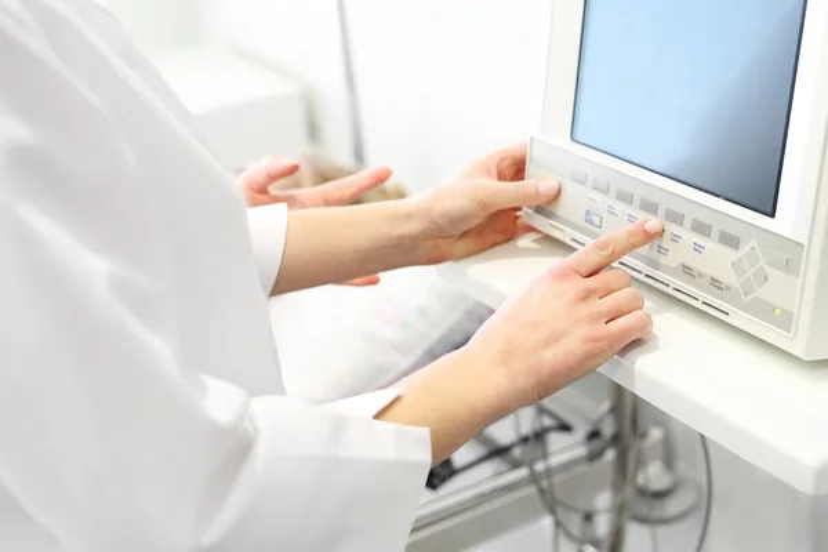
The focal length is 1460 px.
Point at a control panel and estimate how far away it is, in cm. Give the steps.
Location: (683, 246)
Edge pixels: (529, 169), (794, 298)
Size in pixels = √((794 - 529)² + (298 - 169)²) = 295 px
Actual size ≈ 25.0 cm
Distance = focal length · actual size / size in pixels = 1460 · 25.0 / 295 = 123.7 cm
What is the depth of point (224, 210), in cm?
117.4
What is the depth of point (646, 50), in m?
1.251
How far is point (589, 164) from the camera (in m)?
1.311
